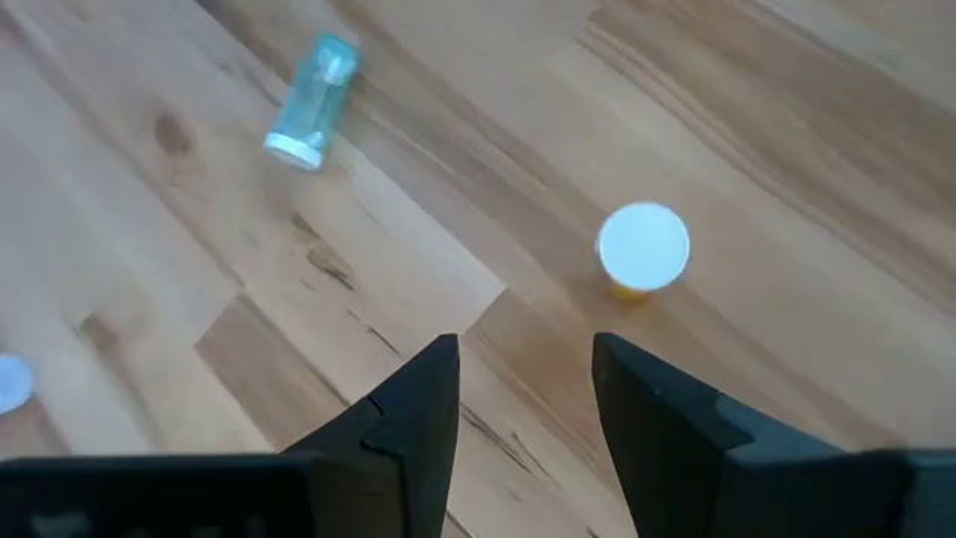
- the pale blue white-capped bottle at 300,135 distance from viewpoint: 22 centimeters
- the ribbed white cap at 643,238 sideways distance from gripper: 3 centimeters right
- lateral correction for the pale blue white-capped bottle at 300,135: 10 centimeters left
- depth reading for the ribbed white cap at 643,238: 14 centimeters
